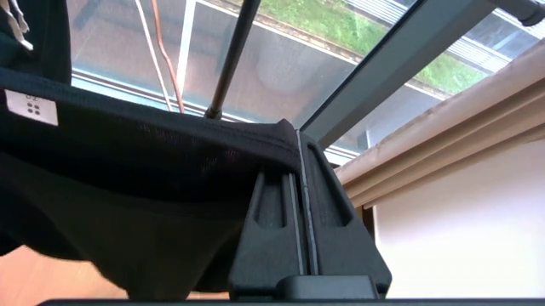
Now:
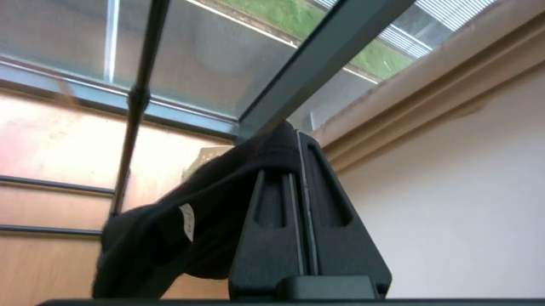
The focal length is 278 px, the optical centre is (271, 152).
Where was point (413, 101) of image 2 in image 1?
[484, 119]
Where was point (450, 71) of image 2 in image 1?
[532, 87]
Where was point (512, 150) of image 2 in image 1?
out of view
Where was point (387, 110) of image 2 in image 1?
[453, 128]
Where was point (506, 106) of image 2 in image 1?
out of view
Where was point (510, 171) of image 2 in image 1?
out of view
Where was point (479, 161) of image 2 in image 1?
out of view
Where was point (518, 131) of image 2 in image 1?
out of view
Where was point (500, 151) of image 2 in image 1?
out of view
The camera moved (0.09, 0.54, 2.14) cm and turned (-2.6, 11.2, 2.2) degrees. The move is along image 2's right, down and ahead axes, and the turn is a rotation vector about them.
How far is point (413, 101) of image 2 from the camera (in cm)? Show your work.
In image 1: (484, 119)
Lens distortion: small
Without the rotation = (484, 119) rotated by (2.6, -11.2, -2.2) degrees = (408, 104)
Parallax in x = 408 − 413 = -5 px, too small to triangulate
Estimated depth ≈ 67.2 cm
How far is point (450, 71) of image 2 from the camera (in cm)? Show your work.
In image 1: (532, 87)
Lens distortion: small
Without the rotation = (532, 87) rotated by (2.6, -11.2, -2.2) degrees = (444, 76)
Parallax in x = 444 − 450 = -6 px, too small to triangulate
Estimated depth ≈ 59.7 cm
